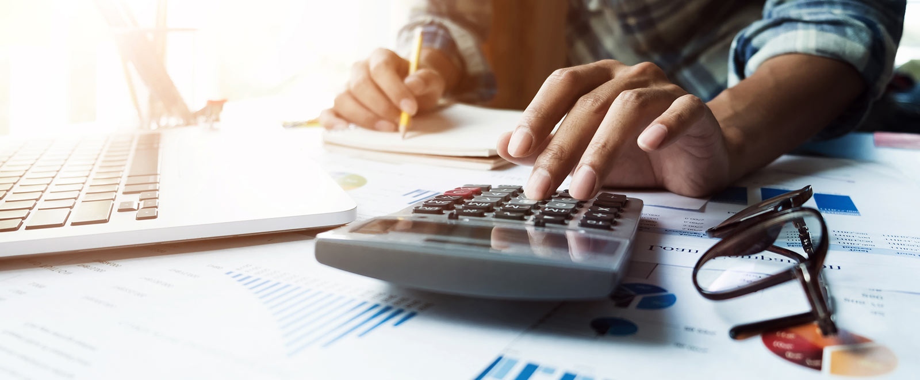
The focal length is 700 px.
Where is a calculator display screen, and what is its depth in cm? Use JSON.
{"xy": [502, 240], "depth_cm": 29.9}
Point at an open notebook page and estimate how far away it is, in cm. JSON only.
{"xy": [437, 133], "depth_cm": 65.2}
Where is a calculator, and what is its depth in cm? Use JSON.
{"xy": [495, 245], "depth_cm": 29.1}
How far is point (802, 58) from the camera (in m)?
0.61
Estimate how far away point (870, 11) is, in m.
0.63
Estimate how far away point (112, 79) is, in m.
0.69
